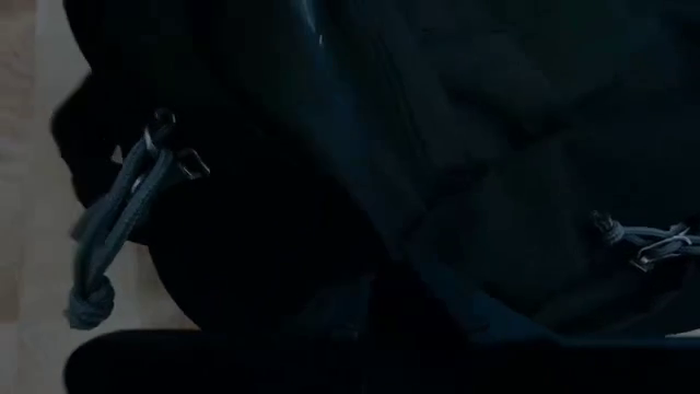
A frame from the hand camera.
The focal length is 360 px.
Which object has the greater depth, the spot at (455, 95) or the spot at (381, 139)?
Probably the spot at (455, 95).

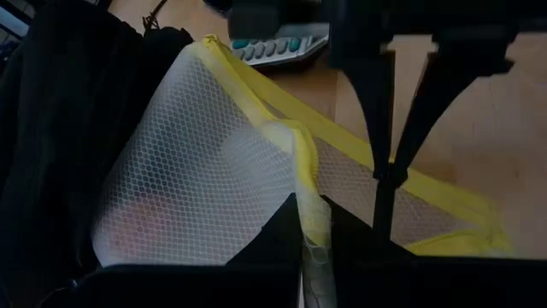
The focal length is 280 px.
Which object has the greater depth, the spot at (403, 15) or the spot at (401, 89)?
Probably the spot at (401, 89).

